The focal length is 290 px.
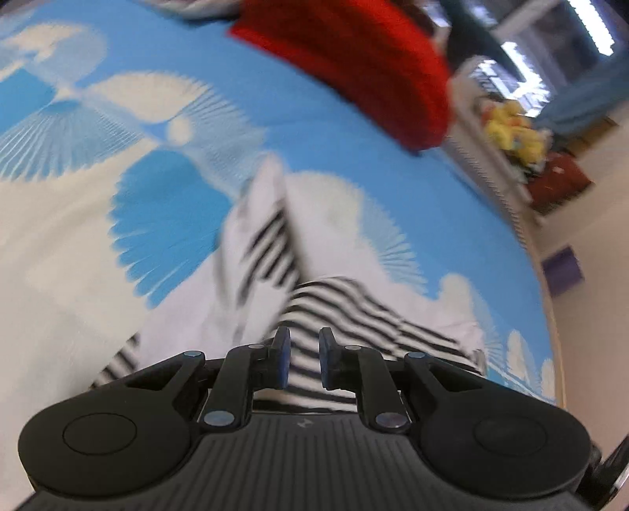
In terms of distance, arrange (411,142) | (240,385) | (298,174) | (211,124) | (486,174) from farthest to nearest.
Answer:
1. (486,174)
2. (411,142)
3. (298,174)
4. (211,124)
5. (240,385)

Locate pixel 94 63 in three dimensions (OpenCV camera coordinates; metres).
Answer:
(-0.288, -0.271, 0.243)

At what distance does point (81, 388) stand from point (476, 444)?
21.3cm

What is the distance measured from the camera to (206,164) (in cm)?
28.3

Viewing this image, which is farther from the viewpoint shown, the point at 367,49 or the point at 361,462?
the point at 367,49

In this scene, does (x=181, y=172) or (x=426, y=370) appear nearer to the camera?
(x=426, y=370)

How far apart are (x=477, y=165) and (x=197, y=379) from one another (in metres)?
1.371

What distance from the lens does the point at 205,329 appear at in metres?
0.211

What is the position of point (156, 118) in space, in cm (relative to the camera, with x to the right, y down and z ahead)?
(-17.1, -16.3, 26.8)

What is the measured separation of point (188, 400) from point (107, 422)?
2.6cm

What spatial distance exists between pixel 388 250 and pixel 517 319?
20.28 inches

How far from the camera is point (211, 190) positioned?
0.273 meters

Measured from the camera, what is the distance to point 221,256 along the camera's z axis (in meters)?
0.240

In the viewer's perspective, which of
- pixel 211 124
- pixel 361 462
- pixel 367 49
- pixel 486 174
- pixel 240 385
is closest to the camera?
pixel 361 462

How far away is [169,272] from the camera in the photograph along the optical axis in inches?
8.42

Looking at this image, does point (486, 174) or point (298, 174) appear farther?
point (486, 174)

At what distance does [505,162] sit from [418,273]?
105.9 centimetres

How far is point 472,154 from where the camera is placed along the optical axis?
1.068 meters

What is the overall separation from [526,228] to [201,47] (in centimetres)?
148.8

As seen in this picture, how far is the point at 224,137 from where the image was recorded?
0.317m

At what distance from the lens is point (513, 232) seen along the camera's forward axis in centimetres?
101.1

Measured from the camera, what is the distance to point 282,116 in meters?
0.406

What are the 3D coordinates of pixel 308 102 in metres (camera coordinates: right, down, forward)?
(0.001, -0.296, 0.479)
